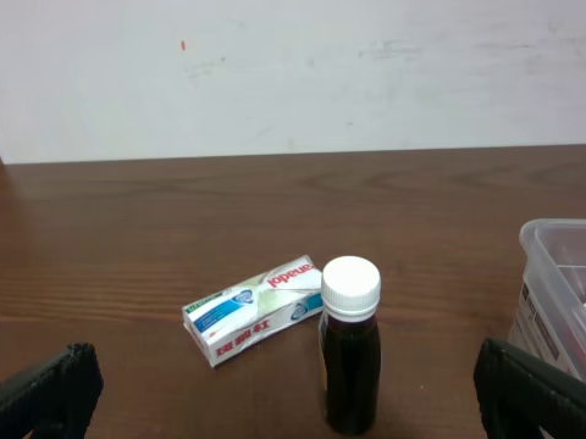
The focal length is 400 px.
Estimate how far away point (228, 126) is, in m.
0.611
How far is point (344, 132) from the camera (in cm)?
59.6
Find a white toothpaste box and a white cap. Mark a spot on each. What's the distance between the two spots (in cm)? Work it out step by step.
White toothpaste box: at (238, 316), depth ≈ 28.8 cm
White cap: at (352, 276), depth ≈ 19.7 cm
Gap across the image ≈ 7.8 cm
Depth gap = 28.8 - 19.7 = 9.1 cm
Distance = √(gap across the image² + depth gap²) = √(7.8² + 9.1²) = 12.0 cm
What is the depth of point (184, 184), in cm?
56.3
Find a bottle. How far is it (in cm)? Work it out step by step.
Position in the image: (349, 339)
Edge pixels: (320, 345), (379, 345)
Apparent size = 379 - 320 = 59 px
True size ≈ 3.1 cm
Distance from the camera = focal length · true size / apparent size = 400 · 3.1 / 59 = 21.0 cm
